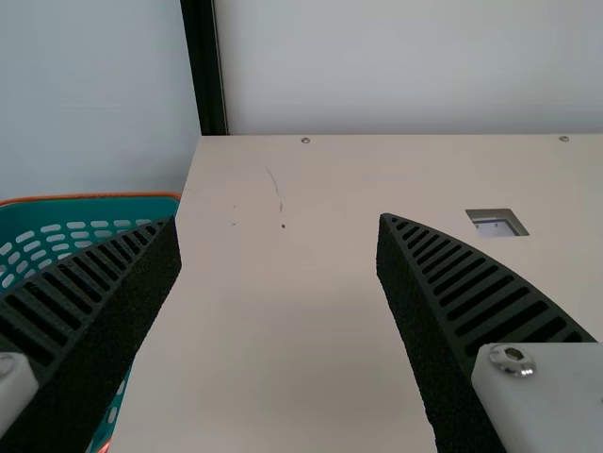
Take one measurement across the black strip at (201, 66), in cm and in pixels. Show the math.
True size ~ 4.0 cm
Edge pixels: (191, 68), (220, 65)
Size in pixels = sqrt((220 - 191)**2 + (68 - 65)**2) = 29 px
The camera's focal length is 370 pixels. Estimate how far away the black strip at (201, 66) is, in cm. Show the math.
Distance from the camera = focal length * true size / size in pixels = 370 * 4.0 / 29 = 51.0 cm
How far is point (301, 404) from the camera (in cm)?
27.9
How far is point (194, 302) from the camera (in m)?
0.346
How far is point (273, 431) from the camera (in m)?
0.264
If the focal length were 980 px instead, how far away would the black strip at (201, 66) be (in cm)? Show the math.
Distance from the camera = focal length * true size / size in pixels = 980 * 4.0 / 29 = 135.2 cm
